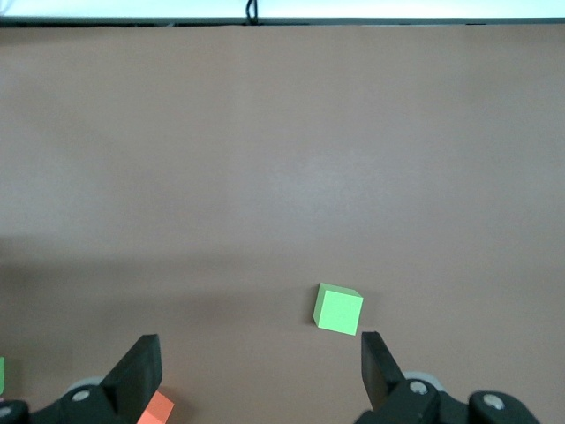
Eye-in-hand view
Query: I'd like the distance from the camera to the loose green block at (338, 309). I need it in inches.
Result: 20.9 in
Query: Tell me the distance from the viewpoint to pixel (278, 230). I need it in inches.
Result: 22.9 in
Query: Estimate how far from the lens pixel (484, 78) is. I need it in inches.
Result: 23.5 in
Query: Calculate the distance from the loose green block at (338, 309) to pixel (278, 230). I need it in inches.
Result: 6.4 in
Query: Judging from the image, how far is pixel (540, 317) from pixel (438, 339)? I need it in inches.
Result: 7.4 in
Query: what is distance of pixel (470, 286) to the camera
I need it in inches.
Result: 23.4 in
